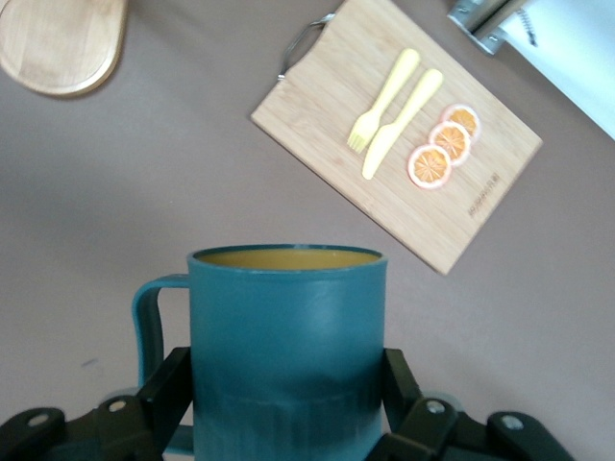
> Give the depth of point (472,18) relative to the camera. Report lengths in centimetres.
About 49.1 cm.
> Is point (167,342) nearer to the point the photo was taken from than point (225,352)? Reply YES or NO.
NO.
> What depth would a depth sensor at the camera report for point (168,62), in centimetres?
About 46.1 cm.
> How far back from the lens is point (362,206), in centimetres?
About 48.1 cm.
